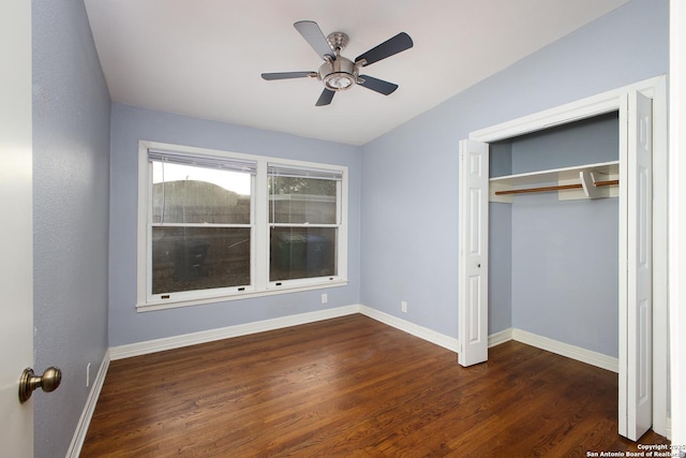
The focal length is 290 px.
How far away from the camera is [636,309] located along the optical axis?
6.16 feet

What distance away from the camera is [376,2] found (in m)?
1.95

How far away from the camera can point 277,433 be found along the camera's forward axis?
1962mm

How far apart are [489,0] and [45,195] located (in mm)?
2776

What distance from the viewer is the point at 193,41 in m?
2.22

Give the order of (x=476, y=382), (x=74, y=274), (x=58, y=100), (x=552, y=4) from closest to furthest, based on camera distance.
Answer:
1. (x=58, y=100)
2. (x=74, y=274)
3. (x=552, y=4)
4. (x=476, y=382)

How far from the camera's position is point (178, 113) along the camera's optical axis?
328 cm

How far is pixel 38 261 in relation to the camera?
1.14 meters

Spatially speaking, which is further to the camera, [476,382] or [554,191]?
[554,191]

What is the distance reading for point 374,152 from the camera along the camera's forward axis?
4.41 metres

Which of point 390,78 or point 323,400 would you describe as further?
point 390,78

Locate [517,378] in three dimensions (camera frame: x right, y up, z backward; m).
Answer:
(1.58, -1.35, -2.67)

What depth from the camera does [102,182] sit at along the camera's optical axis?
102 inches

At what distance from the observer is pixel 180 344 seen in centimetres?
329

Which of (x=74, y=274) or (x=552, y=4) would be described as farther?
(x=552, y=4)

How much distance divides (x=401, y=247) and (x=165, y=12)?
128 inches

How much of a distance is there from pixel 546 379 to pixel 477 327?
669 millimetres

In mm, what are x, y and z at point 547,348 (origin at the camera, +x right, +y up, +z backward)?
(2250, -1311, -3250)

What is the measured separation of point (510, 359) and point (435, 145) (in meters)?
2.45

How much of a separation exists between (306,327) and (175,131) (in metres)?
2.84

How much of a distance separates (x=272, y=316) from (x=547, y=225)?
345cm

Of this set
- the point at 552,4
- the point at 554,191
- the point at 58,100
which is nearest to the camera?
the point at 58,100

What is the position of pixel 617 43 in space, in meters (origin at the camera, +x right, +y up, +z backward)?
(2.00, 1.35, -2.14)
